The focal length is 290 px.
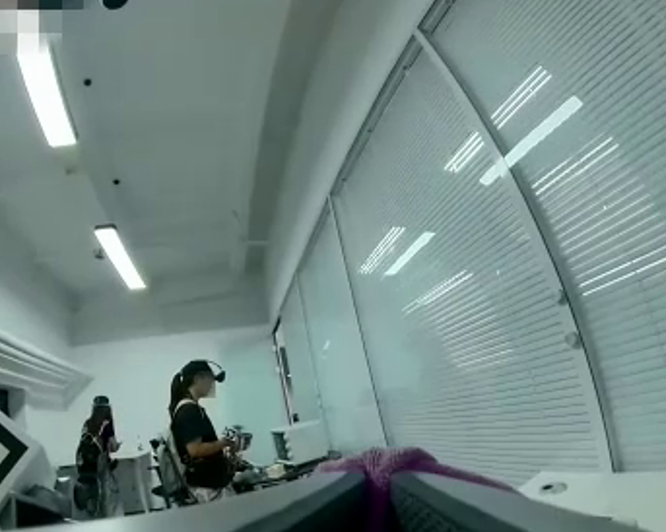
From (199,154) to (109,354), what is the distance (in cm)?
318.8

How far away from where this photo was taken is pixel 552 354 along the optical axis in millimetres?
569

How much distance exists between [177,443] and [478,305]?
70.20 inches

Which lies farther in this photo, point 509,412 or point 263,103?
point 263,103

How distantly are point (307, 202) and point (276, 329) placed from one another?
8.416 feet

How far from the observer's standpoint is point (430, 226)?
3.443 feet

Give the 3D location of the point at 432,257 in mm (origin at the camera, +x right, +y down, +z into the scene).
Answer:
(358, -38, 1036)

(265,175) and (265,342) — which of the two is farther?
(265,342)

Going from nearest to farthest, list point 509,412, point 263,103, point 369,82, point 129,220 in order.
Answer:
1. point 509,412
2. point 369,82
3. point 263,103
4. point 129,220

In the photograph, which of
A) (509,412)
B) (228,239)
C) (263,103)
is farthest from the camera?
(228,239)

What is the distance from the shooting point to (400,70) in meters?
1.22

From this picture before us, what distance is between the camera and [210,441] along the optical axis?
1.55m

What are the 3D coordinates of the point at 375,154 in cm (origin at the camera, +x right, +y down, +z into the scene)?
(20.1, -55.9, 144.4)

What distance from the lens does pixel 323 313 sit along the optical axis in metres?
2.18

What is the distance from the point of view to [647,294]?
38.1 centimetres

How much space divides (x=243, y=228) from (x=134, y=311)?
7.348ft

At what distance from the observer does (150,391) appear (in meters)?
3.68

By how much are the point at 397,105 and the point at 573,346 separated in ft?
3.93

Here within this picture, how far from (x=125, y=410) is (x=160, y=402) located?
0.53m

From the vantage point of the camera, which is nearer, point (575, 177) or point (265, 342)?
point (575, 177)

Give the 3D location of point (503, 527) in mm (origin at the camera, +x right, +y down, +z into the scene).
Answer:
(40, 61, 45)

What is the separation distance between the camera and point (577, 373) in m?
0.48

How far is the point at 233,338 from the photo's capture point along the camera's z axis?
4420 mm
